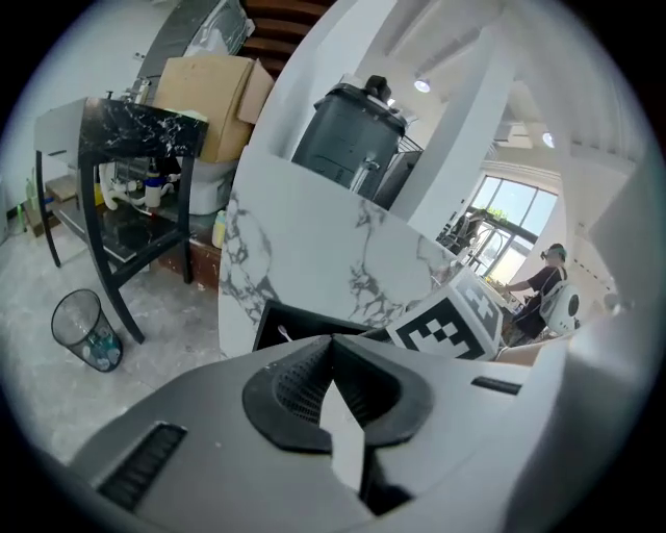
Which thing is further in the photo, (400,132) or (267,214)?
(400,132)

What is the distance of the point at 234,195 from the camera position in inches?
6.84

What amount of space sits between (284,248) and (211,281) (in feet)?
2.78

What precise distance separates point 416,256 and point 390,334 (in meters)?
0.17

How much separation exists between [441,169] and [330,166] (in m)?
0.56

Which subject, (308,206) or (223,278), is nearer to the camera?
(308,206)

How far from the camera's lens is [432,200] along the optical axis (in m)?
0.62

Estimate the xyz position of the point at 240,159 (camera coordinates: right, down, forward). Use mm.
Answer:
(-108, -124, 154)

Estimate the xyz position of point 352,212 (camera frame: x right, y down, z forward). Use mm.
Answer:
(28, -65, 199)

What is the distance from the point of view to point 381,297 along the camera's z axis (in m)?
0.28

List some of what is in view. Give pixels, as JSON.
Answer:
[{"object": "window", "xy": [503, 207]}]

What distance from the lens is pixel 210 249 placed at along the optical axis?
683mm

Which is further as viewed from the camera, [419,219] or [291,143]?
[291,143]

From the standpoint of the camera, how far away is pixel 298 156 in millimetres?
785

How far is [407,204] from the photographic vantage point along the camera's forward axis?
0.72 m

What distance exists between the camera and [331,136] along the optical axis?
708 millimetres

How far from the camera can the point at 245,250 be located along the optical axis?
0.21m

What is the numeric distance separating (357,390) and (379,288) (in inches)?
8.15
